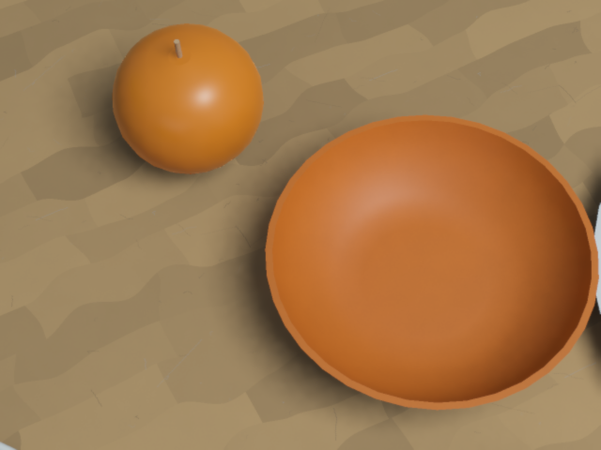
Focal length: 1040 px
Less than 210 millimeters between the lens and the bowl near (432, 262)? no
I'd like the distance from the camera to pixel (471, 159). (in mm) 488 millimeters
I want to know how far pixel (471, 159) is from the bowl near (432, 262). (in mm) 52 millimeters
